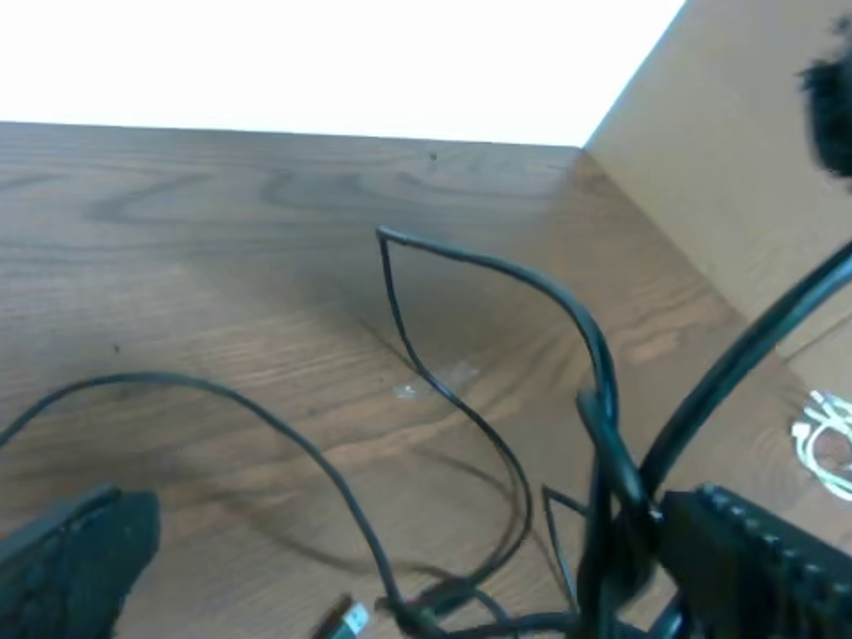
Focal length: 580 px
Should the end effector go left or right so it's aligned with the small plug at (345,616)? left
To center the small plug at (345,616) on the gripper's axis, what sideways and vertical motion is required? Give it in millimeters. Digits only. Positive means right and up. -35, -205
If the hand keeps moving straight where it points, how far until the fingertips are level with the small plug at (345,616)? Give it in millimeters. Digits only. 135
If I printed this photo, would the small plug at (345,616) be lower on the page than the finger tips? yes
